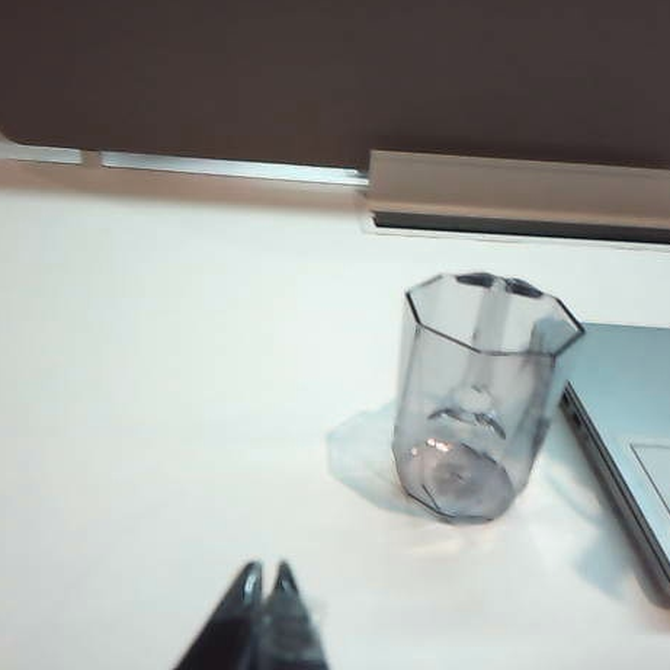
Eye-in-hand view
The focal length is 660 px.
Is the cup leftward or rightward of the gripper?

right

